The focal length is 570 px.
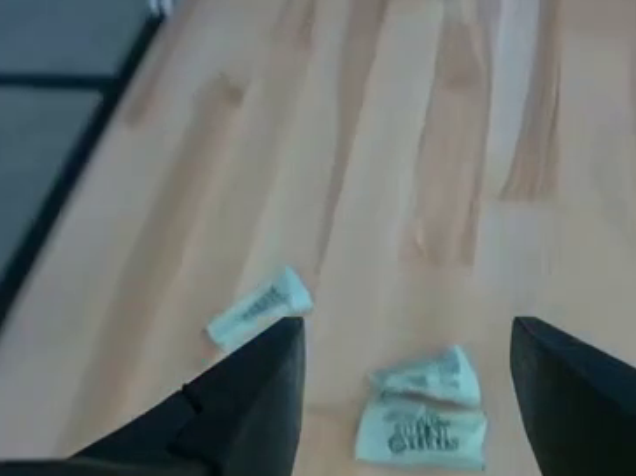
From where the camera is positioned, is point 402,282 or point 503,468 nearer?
point 503,468

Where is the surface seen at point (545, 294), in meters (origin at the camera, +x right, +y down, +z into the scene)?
(0.123, 0.031, 0.297)

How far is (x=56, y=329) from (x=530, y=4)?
0.397 meters

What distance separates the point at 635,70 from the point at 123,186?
1.165ft

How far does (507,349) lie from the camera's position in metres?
0.286

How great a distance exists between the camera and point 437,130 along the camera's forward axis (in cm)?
37.3

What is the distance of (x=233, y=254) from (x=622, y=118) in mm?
260

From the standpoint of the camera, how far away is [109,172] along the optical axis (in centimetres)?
41.3

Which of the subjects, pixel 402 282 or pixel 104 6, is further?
pixel 104 6

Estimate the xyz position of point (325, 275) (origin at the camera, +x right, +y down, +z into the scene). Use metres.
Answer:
(0.005, 0.022, 0.332)

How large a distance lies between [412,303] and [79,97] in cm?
174.4

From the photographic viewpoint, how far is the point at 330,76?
421mm

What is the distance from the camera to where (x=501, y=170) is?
13.62 inches

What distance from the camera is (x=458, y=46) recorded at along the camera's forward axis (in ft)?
1.350

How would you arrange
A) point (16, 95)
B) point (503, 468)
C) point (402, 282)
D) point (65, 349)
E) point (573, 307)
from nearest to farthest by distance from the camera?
1. point (503, 468)
2. point (573, 307)
3. point (402, 282)
4. point (65, 349)
5. point (16, 95)

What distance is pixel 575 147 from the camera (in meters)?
0.343

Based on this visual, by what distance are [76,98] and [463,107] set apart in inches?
66.11

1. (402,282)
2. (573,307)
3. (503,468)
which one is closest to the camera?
(503,468)

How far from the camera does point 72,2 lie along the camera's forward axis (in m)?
2.117

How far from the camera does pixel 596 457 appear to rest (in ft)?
0.240

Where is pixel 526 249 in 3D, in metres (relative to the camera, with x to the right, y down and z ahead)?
(0.118, 0.006, 0.314)

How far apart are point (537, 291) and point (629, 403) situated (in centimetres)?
24.4
